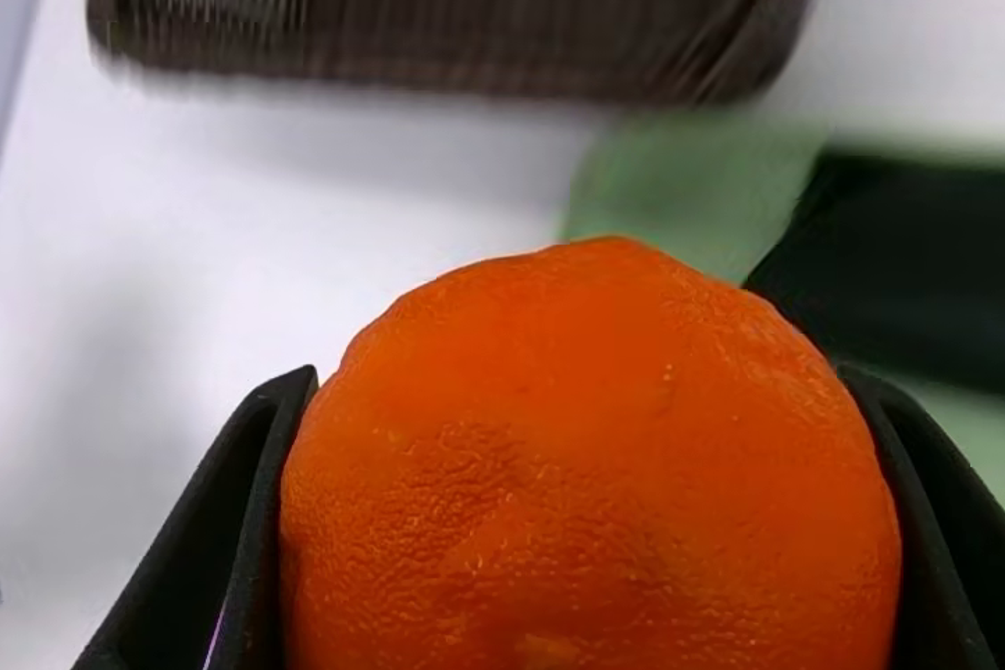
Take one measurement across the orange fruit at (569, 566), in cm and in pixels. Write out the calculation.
Physical span ≈ 6.0 cm
Edges: (280, 574), (900, 557)
Span in the image = √((900 − 280)² + (574 − 557)²) = 620 px
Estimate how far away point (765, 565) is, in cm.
7.9
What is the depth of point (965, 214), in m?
0.264
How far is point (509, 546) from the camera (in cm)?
7.8
